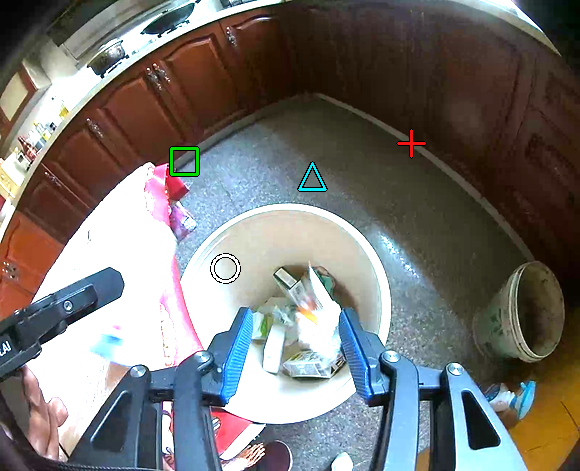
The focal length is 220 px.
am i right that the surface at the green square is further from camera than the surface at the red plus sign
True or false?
True.
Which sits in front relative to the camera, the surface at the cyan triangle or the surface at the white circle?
The surface at the white circle.
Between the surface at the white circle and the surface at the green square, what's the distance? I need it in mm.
1128 mm.
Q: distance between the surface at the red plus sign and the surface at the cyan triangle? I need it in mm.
491 mm.
